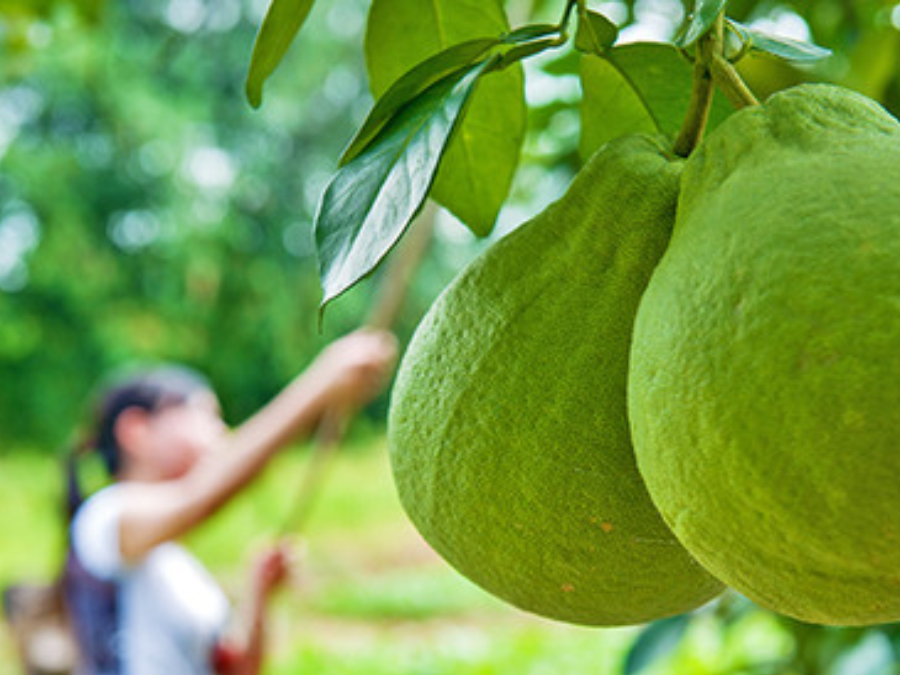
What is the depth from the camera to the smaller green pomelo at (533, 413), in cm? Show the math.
Edge pixels: (597, 152), (640, 624)
Actual span parallel to the image plane: about 17.7 cm
Span in the image = sqrt((640 - 597)^2 + (624 - 152)^2) = 474 px
Focal length: about 1160 px
Distance = focal length * actual span / span in the image = 1160 * 17.7 / 474 = 43.3 cm
